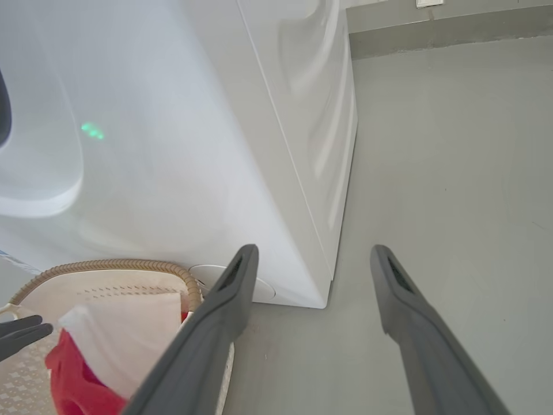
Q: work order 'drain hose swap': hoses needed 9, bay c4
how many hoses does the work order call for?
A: it calls for 9 hoses.
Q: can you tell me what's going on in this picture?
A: a gripper's two grey fingers are held over a grey floor beside a shiny white appliance, with a basket holding red and white cloth at the lower left.
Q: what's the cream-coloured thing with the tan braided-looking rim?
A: a laundry basket
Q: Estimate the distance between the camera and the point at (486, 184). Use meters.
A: 0.382m
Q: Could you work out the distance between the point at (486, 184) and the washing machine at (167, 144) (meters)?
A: 0.425m
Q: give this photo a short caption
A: gripper beside a white appliance and laundry basket
